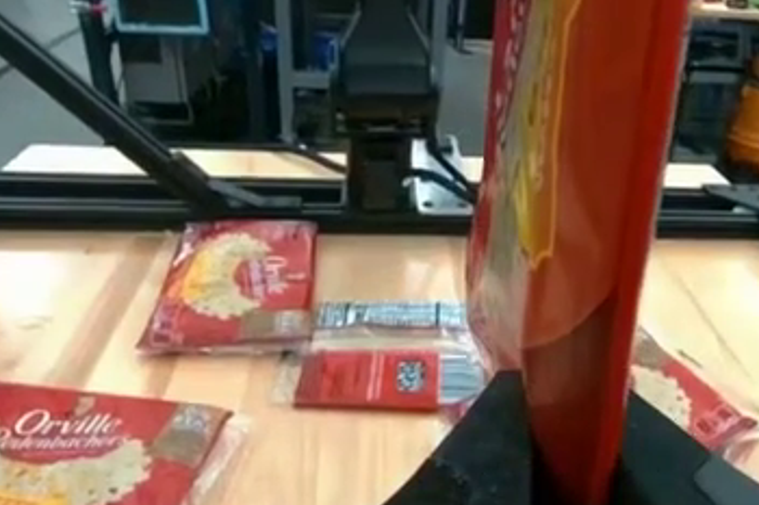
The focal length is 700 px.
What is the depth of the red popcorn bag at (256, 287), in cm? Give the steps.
Real span: about 9.9 cm
Edges: (163, 287), (311, 287)
Span in the image = 311 - 163 = 148 px
Depth = focal length * real span / span in the image = 700 * 9.9 / 148 = 46.8 cm
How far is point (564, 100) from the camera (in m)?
0.08
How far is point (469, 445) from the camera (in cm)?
7.7
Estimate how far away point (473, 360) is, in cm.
43.6
